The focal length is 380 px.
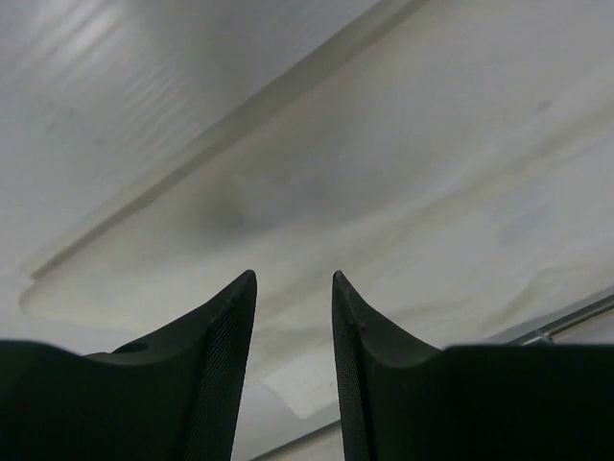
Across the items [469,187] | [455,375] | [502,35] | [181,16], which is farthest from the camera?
[469,187]

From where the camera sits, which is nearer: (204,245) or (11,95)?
(11,95)

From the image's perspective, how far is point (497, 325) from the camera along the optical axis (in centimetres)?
29.5

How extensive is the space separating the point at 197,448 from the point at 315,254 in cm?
12.7

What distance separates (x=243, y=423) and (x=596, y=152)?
0.320 m

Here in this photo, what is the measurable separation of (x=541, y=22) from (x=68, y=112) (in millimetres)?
166

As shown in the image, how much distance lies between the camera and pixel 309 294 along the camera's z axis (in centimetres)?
21.8

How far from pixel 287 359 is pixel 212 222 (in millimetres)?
139

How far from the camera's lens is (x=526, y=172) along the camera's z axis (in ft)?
0.599

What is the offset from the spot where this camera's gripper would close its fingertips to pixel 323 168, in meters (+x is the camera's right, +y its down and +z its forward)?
(0.013, -0.044, 0.009)

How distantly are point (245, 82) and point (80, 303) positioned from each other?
13.9 centimetres

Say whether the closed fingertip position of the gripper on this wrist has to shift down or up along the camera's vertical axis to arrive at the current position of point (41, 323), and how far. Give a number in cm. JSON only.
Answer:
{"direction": "down", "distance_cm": 2.9}

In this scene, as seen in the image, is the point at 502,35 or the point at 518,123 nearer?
the point at 502,35

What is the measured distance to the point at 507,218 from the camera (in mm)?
205

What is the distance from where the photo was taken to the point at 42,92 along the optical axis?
0.385ft

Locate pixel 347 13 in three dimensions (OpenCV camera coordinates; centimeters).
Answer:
(1.3, -7.0, 11.9)

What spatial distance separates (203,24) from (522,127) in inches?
5.34

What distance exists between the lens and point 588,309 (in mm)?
303

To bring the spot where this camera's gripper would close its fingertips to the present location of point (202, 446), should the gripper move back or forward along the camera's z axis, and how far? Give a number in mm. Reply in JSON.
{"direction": "back", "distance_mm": 74}

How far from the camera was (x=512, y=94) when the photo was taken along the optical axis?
5.90 inches

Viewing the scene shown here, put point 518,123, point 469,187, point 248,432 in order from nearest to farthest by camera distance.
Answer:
1. point 518,123
2. point 469,187
3. point 248,432

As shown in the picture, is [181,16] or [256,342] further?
[256,342]

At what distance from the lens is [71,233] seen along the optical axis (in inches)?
6.17

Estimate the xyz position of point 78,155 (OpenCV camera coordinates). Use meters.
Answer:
(-0.082, -0.028, 0.134)

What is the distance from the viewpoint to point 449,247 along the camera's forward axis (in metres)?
0.213

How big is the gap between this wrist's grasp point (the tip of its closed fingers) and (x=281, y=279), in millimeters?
55

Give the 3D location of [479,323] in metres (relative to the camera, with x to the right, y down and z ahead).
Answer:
(0.131, 0.068, 0.286)
